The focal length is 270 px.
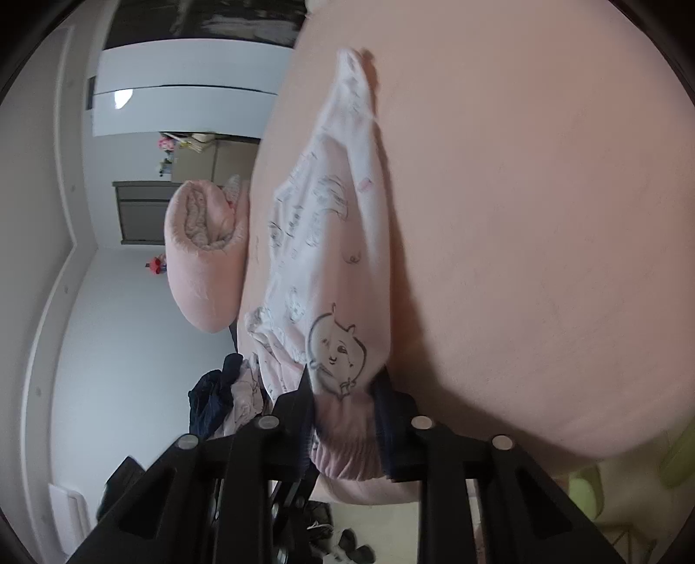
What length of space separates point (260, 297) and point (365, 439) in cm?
52.5

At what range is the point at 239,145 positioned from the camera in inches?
68.00

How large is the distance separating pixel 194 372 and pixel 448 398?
101.42 inches

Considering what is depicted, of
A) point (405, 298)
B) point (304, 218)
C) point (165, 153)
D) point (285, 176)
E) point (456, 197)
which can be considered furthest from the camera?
point (165, 153)

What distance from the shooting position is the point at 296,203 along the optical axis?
0.297m

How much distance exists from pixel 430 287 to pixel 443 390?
4.2 cm

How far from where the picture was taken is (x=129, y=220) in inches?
88.91

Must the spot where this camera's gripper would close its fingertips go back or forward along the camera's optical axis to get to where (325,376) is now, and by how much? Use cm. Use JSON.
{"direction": "back", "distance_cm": 2.4}

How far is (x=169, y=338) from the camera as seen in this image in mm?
2211

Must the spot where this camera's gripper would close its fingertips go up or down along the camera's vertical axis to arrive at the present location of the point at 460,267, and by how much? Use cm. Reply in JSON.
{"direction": "up", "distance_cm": 5.0}

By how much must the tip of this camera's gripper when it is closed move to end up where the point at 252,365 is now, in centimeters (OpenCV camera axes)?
(-18.9, 8.5, 37.4)

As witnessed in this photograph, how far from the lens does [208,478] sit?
6.1 cm

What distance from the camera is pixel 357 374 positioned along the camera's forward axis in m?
0.108

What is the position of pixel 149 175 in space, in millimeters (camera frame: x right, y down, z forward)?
(-1974, -1278, 1922)

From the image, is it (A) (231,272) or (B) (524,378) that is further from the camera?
(A) (231,272)

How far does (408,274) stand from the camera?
0.121 m

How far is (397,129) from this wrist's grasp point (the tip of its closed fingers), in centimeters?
14.0

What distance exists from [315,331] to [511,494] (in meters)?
0.094

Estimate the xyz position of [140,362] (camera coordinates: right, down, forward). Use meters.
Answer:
(-1.944, 0.548, 1.942)

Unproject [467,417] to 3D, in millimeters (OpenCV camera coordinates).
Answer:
(43, 41, 84)

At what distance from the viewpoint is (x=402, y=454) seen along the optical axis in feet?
0.224

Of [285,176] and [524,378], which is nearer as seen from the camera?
[524,378]

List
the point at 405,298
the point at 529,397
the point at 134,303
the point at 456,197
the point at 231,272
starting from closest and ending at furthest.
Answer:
1. the point at 529,397
2. the point at 456,197
3. the point at 405,298
4. the point at 231,272
5. the point at 134,303

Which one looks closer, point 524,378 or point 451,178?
point 524,378

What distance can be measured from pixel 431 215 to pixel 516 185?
0.044 metres

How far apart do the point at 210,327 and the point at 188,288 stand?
0.283 m

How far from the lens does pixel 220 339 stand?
2432mm
